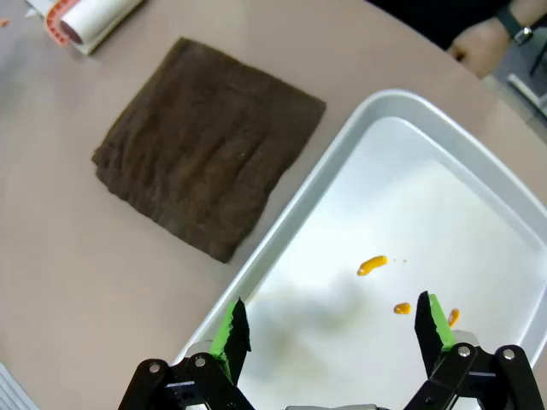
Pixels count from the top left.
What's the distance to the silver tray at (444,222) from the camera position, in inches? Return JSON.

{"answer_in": 9.7}

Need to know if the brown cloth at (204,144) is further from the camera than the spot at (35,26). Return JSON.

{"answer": false}

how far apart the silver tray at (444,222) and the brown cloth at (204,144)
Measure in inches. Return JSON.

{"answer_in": 8.6}

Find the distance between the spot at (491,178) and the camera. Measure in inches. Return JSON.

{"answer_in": 9.7}

